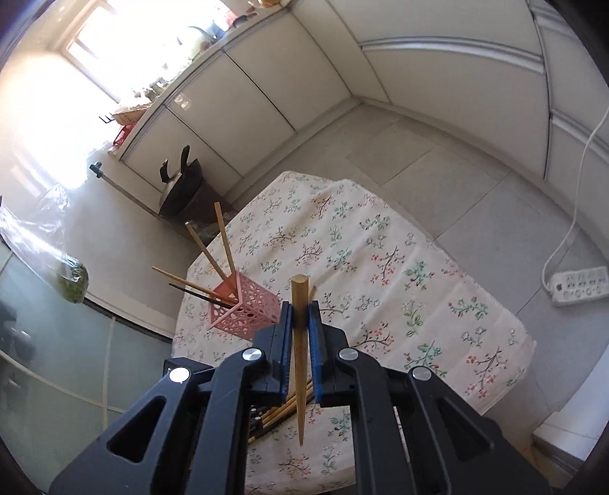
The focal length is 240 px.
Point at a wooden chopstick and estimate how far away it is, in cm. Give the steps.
Position in the image: (225, 243)
Edge pixels: (216, 202), (233, 274)
Apparent size = √((233 - 216)² + (274 - 202)²) = 74 px
True size ≈ 11.2 cm
Distance = focal length × true size / apparent size = 240 × 11.2 / 74 = 36.3 cm
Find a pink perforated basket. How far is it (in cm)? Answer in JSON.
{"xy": [259, 310], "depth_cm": 33.5}
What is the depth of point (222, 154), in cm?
115.7
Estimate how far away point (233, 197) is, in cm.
135.7
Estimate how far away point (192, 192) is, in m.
0.984
